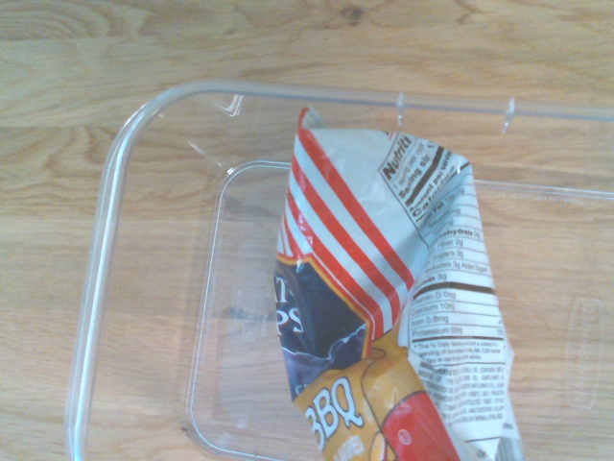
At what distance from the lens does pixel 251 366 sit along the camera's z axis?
303mm

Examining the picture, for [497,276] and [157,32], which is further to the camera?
[157,32]

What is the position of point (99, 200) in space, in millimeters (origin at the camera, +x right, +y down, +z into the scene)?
(-113, -14, 317)

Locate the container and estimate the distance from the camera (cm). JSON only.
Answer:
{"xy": [95, 289], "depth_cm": 31.7}

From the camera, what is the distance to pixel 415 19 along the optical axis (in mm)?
303

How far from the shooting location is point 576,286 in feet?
0.92

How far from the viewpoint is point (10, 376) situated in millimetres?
326

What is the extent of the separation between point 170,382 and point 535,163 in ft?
0.71

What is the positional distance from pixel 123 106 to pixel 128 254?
83mm

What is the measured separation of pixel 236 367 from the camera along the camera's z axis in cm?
30.4

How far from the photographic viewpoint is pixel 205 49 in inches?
12.64

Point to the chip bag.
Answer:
(385, 318)

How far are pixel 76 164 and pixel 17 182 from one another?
0.04m

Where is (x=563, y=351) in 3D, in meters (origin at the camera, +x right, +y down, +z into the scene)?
(0.121, 0.060, 0.279)

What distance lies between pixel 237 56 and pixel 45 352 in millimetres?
194

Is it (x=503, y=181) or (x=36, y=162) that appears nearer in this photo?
(x=503, y=181)

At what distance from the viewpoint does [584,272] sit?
0.28 metres

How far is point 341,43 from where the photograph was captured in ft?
1.01
